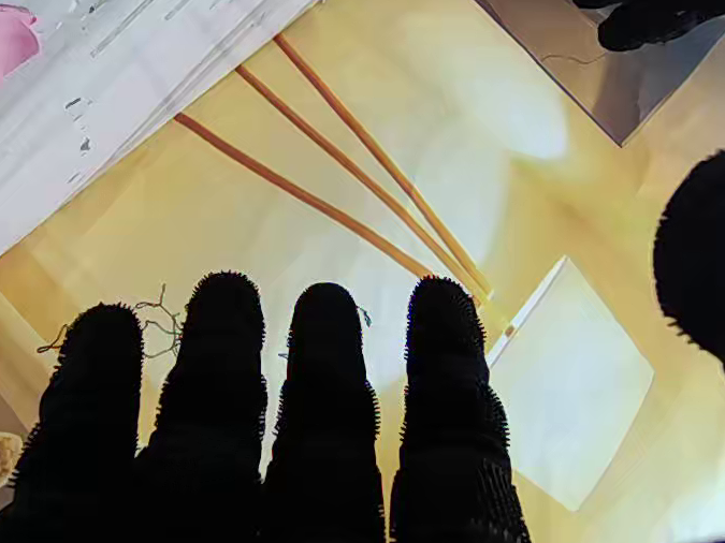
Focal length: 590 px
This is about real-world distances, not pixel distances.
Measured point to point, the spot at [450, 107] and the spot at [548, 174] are 5.5 inches apart.
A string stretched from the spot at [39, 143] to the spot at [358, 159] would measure 13.4 inches.
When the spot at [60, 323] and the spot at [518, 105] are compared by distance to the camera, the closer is the spot at [60, 323].
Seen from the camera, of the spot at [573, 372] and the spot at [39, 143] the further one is the spot at [573, 372].
